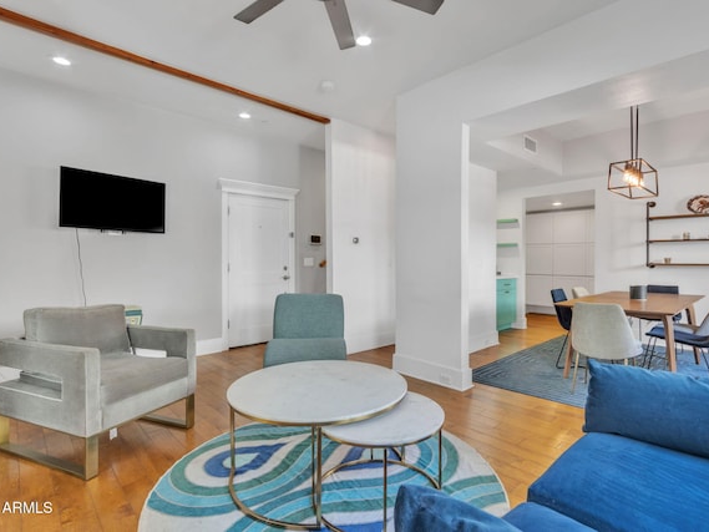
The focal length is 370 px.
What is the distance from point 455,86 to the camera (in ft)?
10.9

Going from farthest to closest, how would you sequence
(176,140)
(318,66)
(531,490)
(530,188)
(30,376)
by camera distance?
(530,188)
(176,140)
(318,66)
(30,376)
(531,490)

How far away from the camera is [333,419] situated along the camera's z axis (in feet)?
5.02

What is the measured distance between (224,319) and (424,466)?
3.41m

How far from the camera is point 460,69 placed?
3.27 meters

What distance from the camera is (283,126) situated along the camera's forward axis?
471 cm

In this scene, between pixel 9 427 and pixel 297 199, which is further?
pixel 297 199

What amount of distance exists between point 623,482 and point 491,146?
364 cm

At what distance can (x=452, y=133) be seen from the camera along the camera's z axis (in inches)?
132

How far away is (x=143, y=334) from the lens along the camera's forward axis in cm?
277

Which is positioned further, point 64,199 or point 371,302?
point 371,302

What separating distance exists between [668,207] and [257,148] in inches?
218

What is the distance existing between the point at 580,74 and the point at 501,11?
2.29 feet

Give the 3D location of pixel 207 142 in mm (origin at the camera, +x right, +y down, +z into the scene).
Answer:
(-1800, -1514, 4581)

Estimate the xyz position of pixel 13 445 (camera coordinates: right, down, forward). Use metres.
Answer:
(-2.07, 1.09, 2.29)

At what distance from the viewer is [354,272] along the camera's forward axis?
4.65m

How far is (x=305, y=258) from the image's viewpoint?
5491 mm

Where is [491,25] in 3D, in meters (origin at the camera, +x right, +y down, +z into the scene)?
(1.00, -1.75, 2.68)

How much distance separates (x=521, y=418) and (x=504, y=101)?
97.4 inches

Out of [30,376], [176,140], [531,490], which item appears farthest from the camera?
[176,140]

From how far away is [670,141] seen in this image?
4.73 metres

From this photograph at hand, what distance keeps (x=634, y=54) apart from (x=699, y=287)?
3.83 m

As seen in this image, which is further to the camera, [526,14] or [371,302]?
[371,302]
